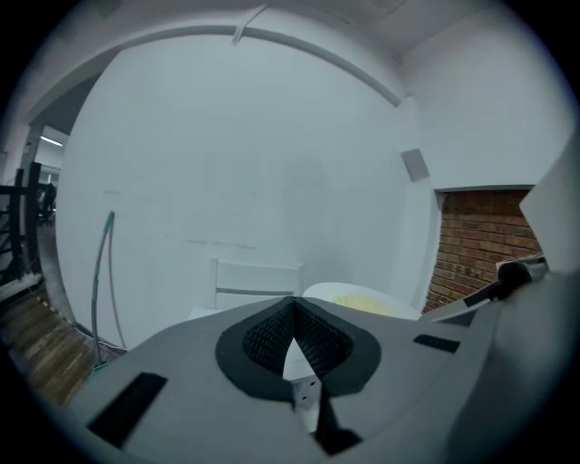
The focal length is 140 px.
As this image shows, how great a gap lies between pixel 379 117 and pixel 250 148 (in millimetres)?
841

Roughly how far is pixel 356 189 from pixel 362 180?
64 millimetres

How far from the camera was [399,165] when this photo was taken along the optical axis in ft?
2.322

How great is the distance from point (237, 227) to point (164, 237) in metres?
0.299

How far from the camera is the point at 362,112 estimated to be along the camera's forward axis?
1.957 ft

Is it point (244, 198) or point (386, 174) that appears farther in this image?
point (386, 174)

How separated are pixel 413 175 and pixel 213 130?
1.181m

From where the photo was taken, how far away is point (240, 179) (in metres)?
0.476

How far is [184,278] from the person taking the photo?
17.22 inches

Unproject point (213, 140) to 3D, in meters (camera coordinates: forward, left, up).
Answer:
(0.427, 0.302, 0.349)

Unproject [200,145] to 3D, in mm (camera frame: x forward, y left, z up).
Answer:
(416, 349, 326)

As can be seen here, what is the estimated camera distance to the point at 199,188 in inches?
17.25

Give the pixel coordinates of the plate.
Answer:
(362, 299)

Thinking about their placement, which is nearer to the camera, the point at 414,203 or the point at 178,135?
the point at 178,135

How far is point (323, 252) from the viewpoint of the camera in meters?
0.592

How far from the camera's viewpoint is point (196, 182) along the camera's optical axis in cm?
43.2

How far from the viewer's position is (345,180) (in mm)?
596

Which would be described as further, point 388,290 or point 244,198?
point 388,290
